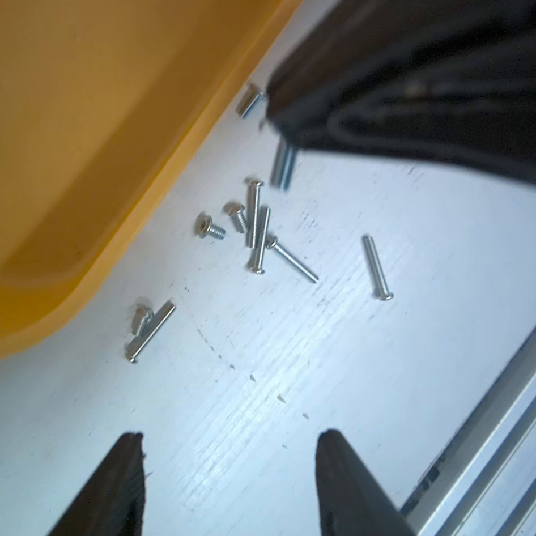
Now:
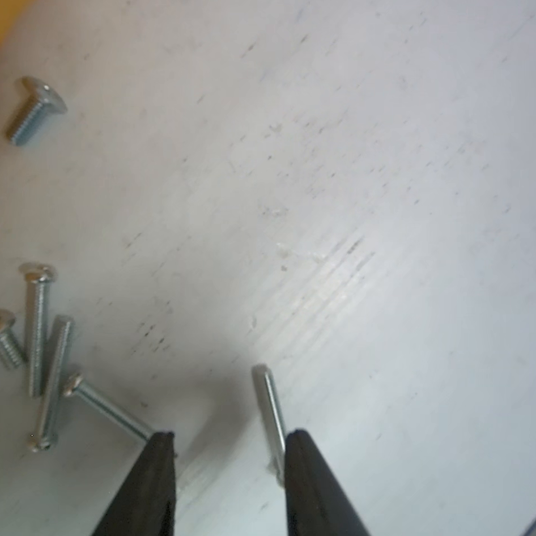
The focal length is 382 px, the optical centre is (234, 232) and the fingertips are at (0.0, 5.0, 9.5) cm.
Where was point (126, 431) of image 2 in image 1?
[297, 270]
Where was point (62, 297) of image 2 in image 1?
[265, 197]
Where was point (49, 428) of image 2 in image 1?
[261, 264]
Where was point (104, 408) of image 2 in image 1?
[286, 257]
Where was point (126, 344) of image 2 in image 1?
[295, 224]
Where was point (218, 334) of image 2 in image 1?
[342, 219]
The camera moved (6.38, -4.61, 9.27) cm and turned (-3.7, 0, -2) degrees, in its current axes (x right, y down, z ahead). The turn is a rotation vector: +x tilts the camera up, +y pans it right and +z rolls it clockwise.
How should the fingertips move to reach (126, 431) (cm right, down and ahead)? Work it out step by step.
Match in image 1: (297, 270)
Lens distortion: small
Corrected for the turn = (297, 270) rotated by (3.7, 0, 2) degrees = (296, 247)
Shift in y = 247 - 431 = -184 px
Pixels from centre = 247 - 232 = 15 px
Depth = (focal length * move down - pixels from centre * move ahead) / shift = (382 * (-4.61) - 15 * 9.27) / (-184) = (-1761.02 - 139.05) / (-184) = -1900.07 / (-184) = 10.3 cm
Right of the camera ≈ -2.9 cm
Down from the camera ≈ 5.0 cm
From the fingertips = (right, down, depth) - fingertips = (-2.9, 5.0, 10.3) - (0.0, 5.0, 9.5) = (-2.9, 0.0, 0.8) cm
If I closed now, would that point be between the fingertips? maybe
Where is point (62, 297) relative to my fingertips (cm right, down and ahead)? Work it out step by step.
Match in image 1: (265, 197)
Lens distortion: small
Corrected for the turn = (265, 197) rotated by (3.7, 0, 2) degrees = (267, 173)
Shift in x = 267 - 62 = 205 px
Pixels from centre = 267 - 234 = 33 px
Depth = (focal length * move right - pixels from centre * move ahead) / shift = (382 * 6.38 - 33 * 9.27) / 205 = (2437.16 - 305.91) / 205 = 2131.25 / 205 = 10.4 cm
Right of the camera = (x - centre x) * depth / focal length = (62 - 234) * 10.4 / 382 = -4.7 cm
Down from the camera = (y - centre y) * depth / focal length = (297 - 232) * 10.4 / 382 = 1.8 cm
From the fingertips = (right, down, depth) - fingertips = (-4.7, 1.8, 10.4) - (0.0, 5.0, 9.5) = (-4.7, -3.2, 0.9) cm
If I closed now, would that point be between the fingertips? no
